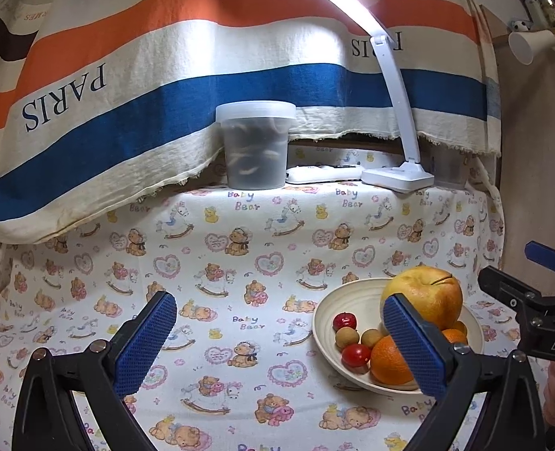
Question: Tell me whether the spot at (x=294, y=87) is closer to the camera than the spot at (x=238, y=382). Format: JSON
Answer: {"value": false}

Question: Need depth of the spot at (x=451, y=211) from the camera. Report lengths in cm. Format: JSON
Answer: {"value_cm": 34.4}

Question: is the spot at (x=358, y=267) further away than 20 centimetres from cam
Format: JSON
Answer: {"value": true}

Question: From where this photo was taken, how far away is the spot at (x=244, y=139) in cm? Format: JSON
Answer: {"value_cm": 27.7}

